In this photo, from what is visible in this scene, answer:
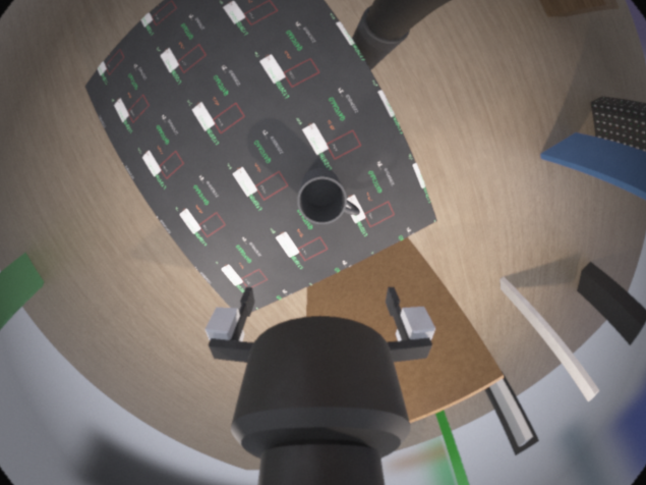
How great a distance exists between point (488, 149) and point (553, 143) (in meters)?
0.610

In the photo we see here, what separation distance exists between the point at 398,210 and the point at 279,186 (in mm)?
241

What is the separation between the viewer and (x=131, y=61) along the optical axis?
11.74 inches

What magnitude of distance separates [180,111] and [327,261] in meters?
0.435

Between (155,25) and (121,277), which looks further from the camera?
(121,277)

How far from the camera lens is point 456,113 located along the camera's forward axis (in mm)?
914

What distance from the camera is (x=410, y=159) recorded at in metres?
0.432

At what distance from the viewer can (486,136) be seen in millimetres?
956

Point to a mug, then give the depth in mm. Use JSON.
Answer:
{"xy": [324, 198], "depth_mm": 457}

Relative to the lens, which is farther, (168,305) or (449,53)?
(168,305)

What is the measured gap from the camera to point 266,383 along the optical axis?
0.219ft

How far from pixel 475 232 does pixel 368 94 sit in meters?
1.148

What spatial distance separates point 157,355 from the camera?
158.8 cm

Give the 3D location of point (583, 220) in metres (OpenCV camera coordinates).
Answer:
(2.167, -0.182, 1.188)

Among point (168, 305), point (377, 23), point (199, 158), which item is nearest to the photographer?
point (377, 23)

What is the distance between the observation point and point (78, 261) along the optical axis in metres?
1.170

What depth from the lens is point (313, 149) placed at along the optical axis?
16.52 inches

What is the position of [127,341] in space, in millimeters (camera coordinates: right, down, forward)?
(-1712, 870, 1532)
